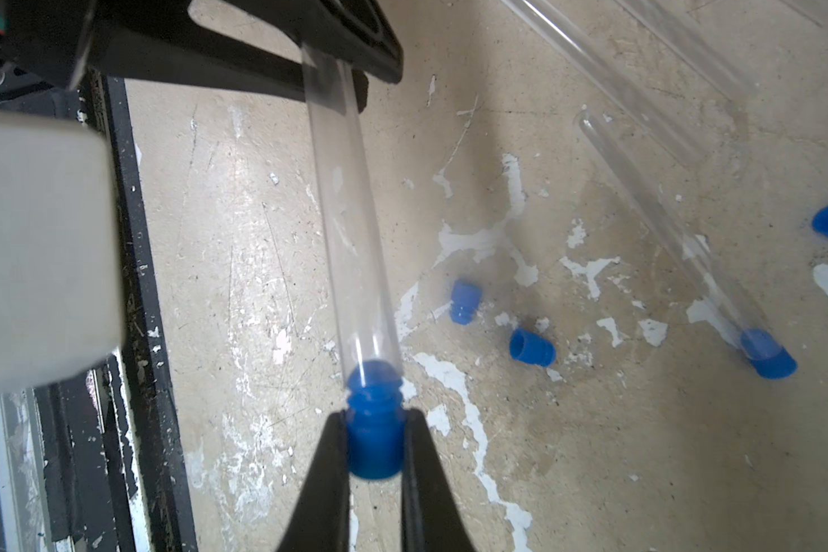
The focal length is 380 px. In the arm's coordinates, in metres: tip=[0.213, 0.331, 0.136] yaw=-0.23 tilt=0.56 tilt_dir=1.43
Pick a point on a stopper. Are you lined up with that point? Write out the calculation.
Stopper: at (375, 448)
Spot straight below the gripper: (371, 436)
Offset right in the picture ≈ 0.002 m
Offset up in the picture ≈ 0.004 m
Picture right, in the arm's axes = (cos(yaw), sin(yaw)) = (cos(-0.23), sin(-0.23)) = (0.974, -0.228)
Picture up, in the arm's axes = (-sin(yaw), cos(yaw)) = (0.228, 0.974)
Move = offset right × picture right + offset up × picture up = 0.002 × (0.974, -0.228) + 0.004 × (0.228, 0.974) = (0.003, 0.003) m
New position = tip + move = (0.213, 0.331) + (0.003, 0.003) = (0.216, 0.334) m
Length of the move = √(0.003² + 0.003²) = 0.004 m
Lined up (within 0.02 m)? 0.004 < 0.02, so yes
